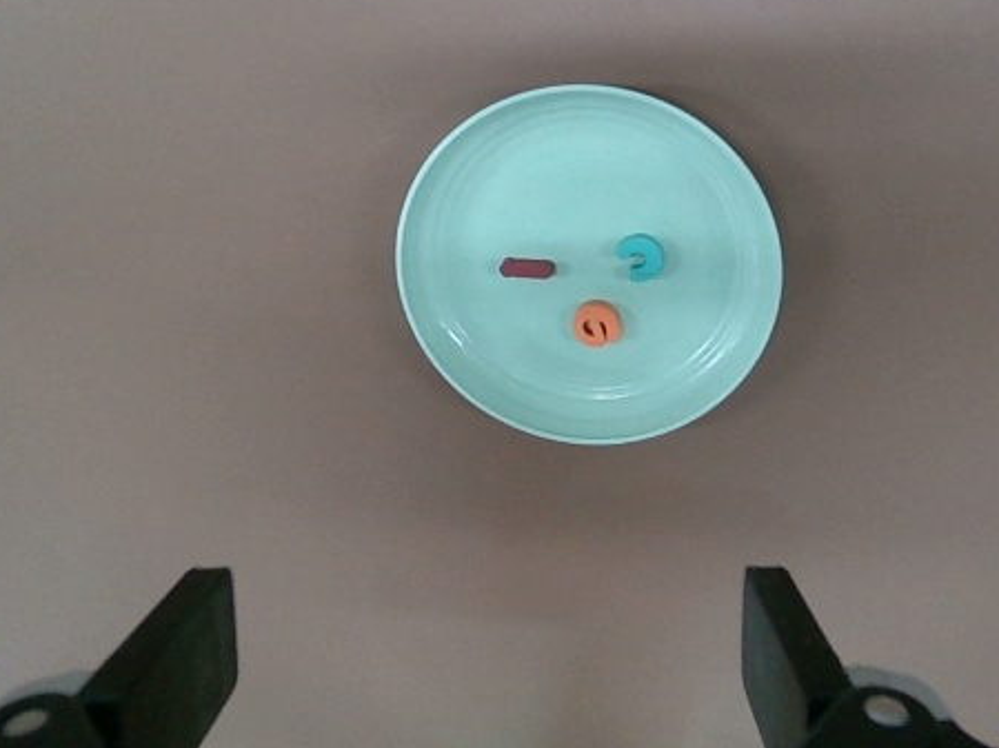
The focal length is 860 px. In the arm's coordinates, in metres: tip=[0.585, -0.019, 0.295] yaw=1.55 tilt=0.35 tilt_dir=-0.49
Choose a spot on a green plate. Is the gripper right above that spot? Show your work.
Green plate: pixel (567, 172)
Spot straight below the gripper: (618, 154)
Gap right in the picture: about -0.027 m
Gap up in the picture: about -0.010 m
Picture right, in the arm's axes = (cos(yaw), sin(yaw)) = (cos(1.55), sin(1.55)) = (0.021, 1.000)
Picture up, in the arm's axes = (-sin(yaw), cos(yaw)) = (-1.000, 0.021)
Move = gap right * picture right + gap up * picture up = -0.027 * (0.021, 1.000) + (-0.010) * (-1.000, 0.021) = (0.009, -0.027) m
Goal = tip + move = (0.585, -0.019) + (0.009, -0.027) = (0.594, -0.046) m
Distance to move = sqrt(0.009^2 + (-0.027)^2) = 0.028 m
Lined up (within 0.02 m)? 0.028 >= 0.02, so no
